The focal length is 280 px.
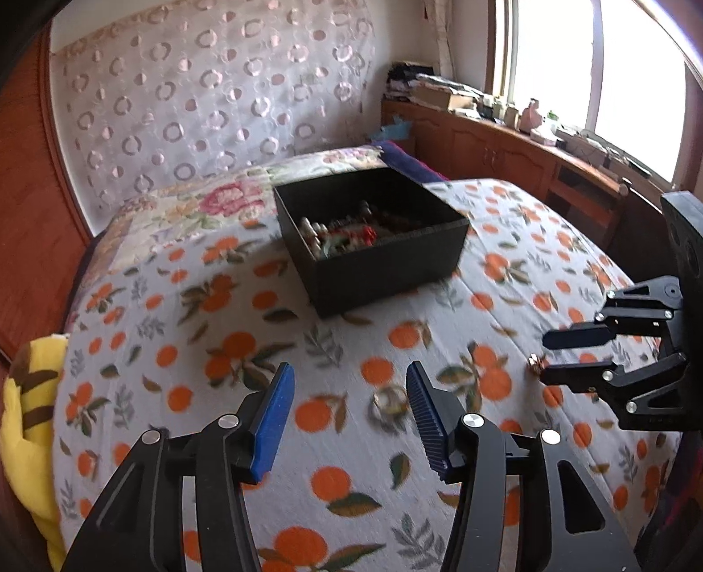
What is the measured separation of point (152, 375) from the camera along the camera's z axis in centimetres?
16.0

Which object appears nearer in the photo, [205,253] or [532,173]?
[205,253]

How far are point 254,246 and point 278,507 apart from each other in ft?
0.765

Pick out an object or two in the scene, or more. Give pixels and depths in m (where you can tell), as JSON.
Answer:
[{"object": "cloth", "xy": [262, 334], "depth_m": 0.190}, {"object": "yellow striped plush", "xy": [30, 424]}, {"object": "black open box", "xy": [388, 259], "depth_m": 0.184}, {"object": "gold ring", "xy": [390, 399]}, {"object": "wooden cabinet", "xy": [507, 152], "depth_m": 1.158}]

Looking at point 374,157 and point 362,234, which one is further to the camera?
point 374,157

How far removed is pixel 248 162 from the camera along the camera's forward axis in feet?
5.925

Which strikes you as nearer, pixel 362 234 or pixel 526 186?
pixel 362 234

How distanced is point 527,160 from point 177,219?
5.245 ft

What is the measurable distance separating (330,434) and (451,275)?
0.166 m

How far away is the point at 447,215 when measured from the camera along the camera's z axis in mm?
216

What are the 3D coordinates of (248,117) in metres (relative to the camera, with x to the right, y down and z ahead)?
(-0.723, -1.205, 1.580)

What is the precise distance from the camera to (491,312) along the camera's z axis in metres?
0.203

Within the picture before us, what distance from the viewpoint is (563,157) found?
0.887 meters

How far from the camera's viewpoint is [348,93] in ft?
5.671

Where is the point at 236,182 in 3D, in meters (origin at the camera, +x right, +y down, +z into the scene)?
(-0.504, -0.464, 1.080)

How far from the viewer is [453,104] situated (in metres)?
1.375

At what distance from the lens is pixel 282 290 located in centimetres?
22.2

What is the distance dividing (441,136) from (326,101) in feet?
2.924
